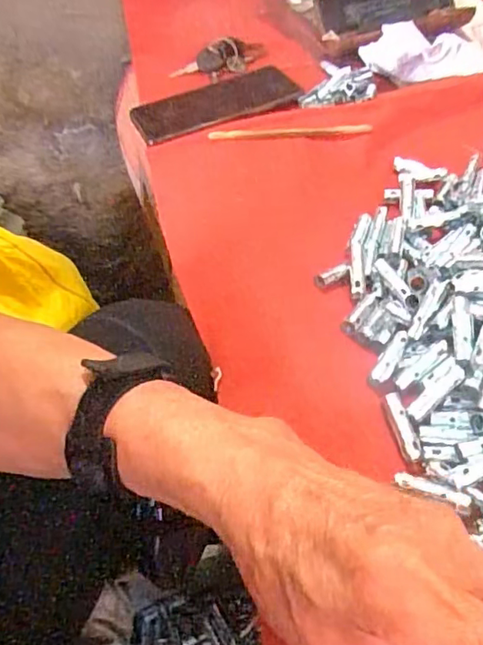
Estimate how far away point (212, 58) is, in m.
0.59
